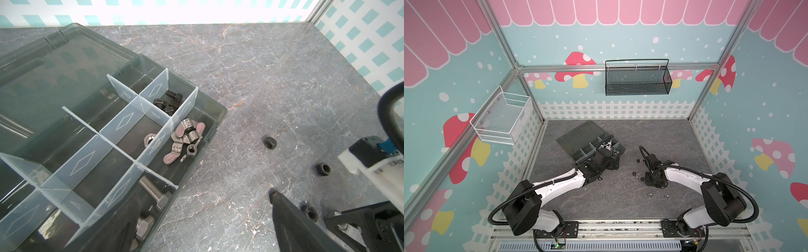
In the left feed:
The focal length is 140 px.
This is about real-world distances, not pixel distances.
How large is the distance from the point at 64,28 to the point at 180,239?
459 mm

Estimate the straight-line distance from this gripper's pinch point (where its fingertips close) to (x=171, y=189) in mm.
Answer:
135

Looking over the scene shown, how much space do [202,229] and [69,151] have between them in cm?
23.2

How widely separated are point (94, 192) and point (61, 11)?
1.372 ft

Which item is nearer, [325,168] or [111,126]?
[111,126]

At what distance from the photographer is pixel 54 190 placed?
6.38 inches

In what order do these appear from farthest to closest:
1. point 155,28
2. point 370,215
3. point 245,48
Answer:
point 245,48, point 155,28, point 370,215

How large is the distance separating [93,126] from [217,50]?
0.327 metres

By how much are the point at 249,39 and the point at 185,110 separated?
0.333 m

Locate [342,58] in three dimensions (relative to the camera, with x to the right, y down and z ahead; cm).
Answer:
(46.7, -19.9, 47.8)

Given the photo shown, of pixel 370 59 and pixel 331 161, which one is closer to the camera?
pixel 331 161

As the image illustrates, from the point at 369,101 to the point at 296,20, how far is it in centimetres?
38.3

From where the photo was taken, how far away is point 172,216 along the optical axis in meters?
0.207

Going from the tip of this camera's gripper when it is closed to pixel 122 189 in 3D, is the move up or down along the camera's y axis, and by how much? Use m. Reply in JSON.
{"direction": "down", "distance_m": 0.031}

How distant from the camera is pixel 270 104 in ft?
1.095

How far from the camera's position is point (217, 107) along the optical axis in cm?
25.5

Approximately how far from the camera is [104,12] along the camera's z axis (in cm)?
36.9

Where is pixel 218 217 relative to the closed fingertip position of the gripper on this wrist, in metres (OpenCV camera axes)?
(0.022, 0.087, 0.122)

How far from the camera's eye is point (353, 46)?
19.44 inches

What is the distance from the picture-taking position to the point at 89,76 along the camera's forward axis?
0.283 metres

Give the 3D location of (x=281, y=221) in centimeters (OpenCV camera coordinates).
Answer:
(4.5, 5.5, 8.3)

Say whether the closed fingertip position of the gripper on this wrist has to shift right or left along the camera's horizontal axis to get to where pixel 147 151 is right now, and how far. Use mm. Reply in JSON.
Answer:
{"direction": "left", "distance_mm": 78}

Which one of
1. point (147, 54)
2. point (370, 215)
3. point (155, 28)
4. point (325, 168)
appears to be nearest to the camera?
point (370, 215)

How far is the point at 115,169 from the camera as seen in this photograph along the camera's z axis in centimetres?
22.0

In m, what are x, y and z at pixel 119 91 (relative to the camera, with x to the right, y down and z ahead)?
(-0.152, -0.050, 0.251)

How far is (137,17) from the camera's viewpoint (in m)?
0.400
